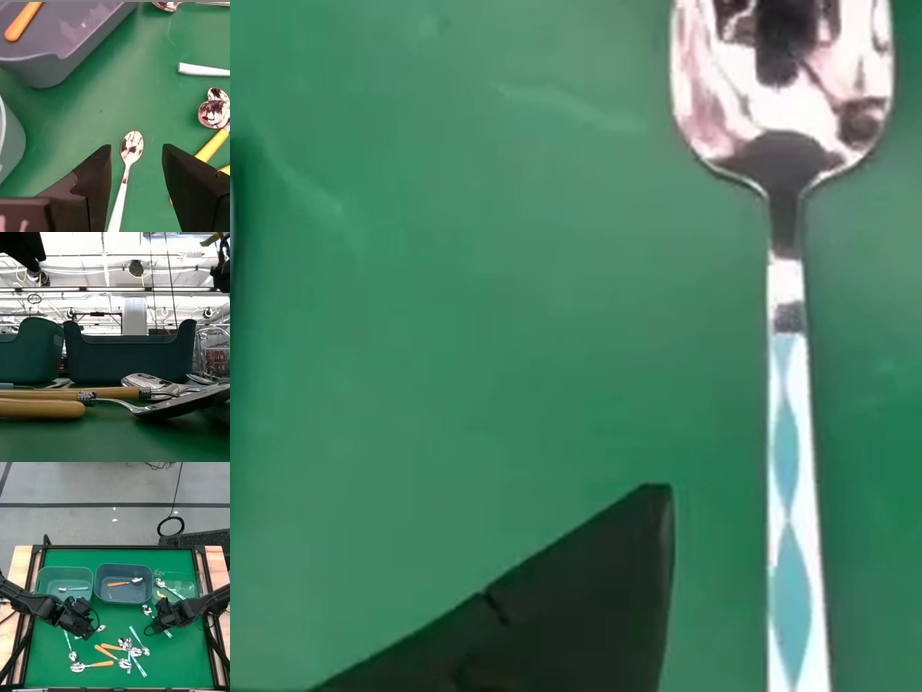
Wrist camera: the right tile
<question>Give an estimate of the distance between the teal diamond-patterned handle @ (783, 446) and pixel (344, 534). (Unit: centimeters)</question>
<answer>10 cm.</answer>
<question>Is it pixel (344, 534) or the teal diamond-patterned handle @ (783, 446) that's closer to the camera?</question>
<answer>The teal diamond-patterned handle @ (783, 446).</answer>
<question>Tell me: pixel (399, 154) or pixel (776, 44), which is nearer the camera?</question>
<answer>Pixel (776, 44).</answer>
